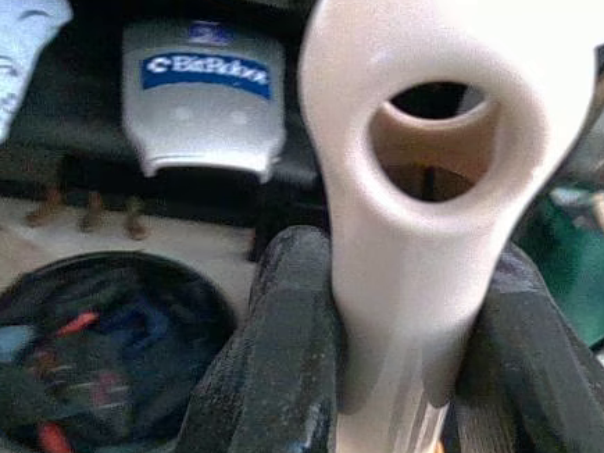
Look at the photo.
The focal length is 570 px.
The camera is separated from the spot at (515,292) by 7 cm.
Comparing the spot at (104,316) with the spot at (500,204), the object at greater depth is the spot at (104,316).
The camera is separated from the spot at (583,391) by 6 cm.
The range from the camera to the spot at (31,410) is 62 cm.
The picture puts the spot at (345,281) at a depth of 7 cm.
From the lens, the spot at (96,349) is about 67 cm away.
